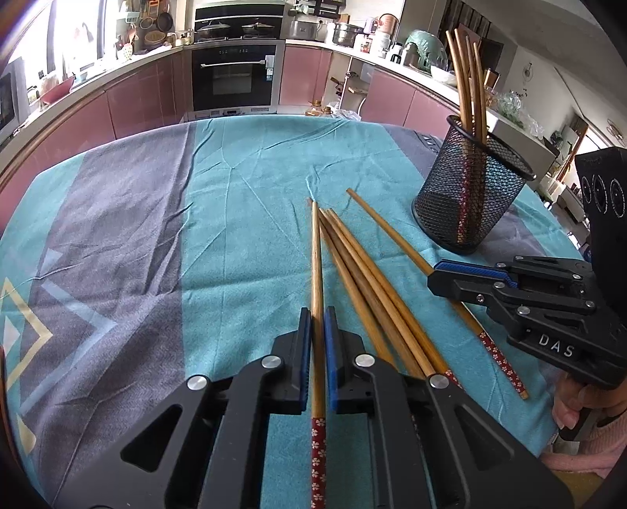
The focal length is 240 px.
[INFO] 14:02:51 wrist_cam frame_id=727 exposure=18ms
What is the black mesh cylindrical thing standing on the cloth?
A wire mesh cup
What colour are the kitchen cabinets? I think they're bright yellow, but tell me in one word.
Pink
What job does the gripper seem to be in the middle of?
It seems to be picking up chopsticks from the table, probably to put them in the mesh cup.
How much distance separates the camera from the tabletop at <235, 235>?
161 millimeters
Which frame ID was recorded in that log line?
Frame 727
